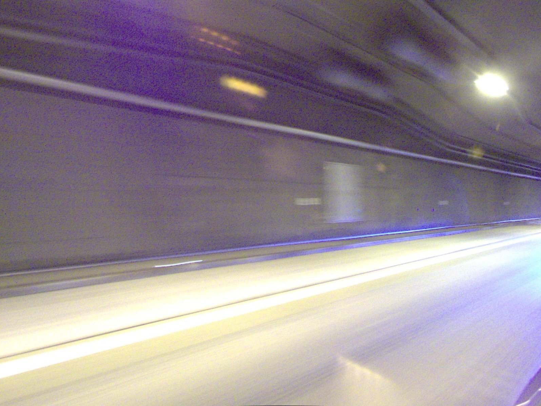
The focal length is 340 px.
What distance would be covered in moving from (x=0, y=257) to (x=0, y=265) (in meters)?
0.12

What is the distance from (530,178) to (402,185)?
1972 cm

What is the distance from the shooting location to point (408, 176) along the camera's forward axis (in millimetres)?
15058

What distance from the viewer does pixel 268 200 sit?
9.92m

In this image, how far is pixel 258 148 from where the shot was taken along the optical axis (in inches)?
383

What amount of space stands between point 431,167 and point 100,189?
15031mm

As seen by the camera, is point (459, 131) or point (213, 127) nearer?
point (213, 127)

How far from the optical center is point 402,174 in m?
14.7

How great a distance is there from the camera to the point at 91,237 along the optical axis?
6916 millimetres

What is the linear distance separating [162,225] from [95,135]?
2.30m

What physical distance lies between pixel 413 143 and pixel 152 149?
476 inches

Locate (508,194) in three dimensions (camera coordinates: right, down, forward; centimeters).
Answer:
(1704, -56, 2341)

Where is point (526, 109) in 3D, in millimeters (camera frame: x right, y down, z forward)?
(10186, -3573, 12944)

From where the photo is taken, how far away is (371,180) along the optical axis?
13195mm

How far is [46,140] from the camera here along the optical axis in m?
6.49

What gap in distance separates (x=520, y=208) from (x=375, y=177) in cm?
1918

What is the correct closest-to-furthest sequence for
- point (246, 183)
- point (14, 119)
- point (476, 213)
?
1. point (14, 119)
2. point (246, 183)
3. point (476, 213)

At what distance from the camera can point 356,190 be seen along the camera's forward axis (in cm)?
1251

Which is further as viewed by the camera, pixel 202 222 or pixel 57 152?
pixel 202 222

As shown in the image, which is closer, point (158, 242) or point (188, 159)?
point (158, 242)

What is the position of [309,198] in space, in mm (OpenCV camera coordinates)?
(1287, -134, 11002)

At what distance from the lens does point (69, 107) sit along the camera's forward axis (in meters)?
6.76

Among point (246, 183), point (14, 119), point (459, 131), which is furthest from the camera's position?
point (459, 131)
